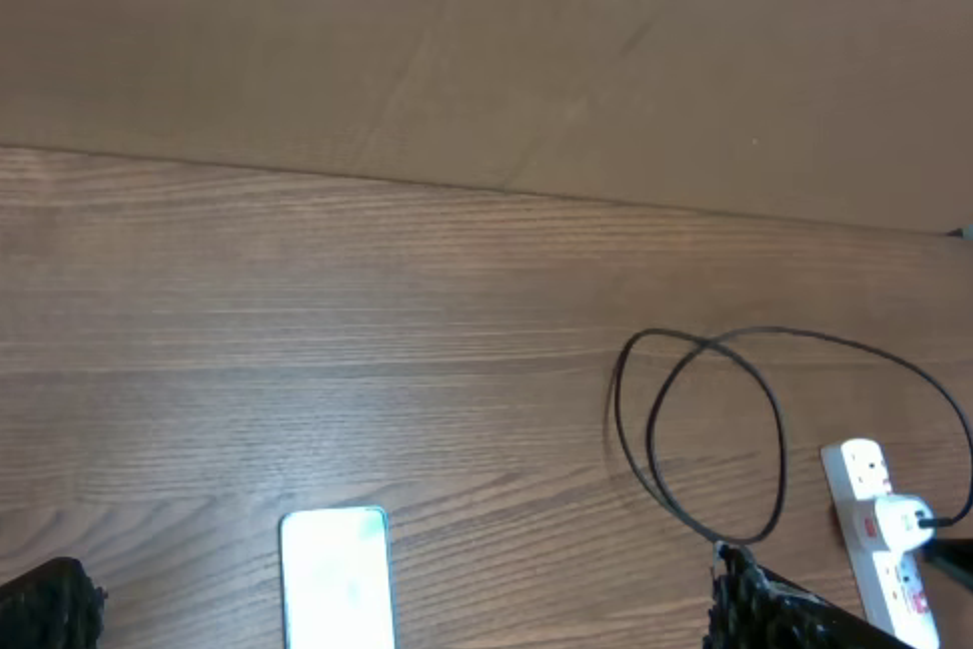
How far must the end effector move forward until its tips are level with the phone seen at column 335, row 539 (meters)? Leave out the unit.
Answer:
0.285
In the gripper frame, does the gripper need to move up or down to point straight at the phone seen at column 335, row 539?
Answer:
down
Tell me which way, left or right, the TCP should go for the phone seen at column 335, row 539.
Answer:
left
